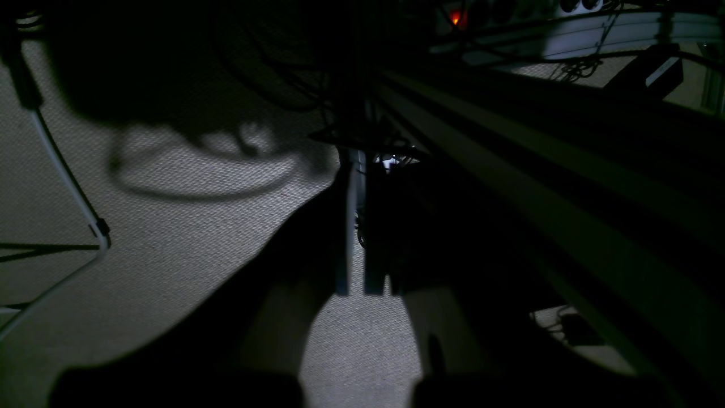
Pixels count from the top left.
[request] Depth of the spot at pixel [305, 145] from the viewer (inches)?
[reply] That's 24.3 inches.
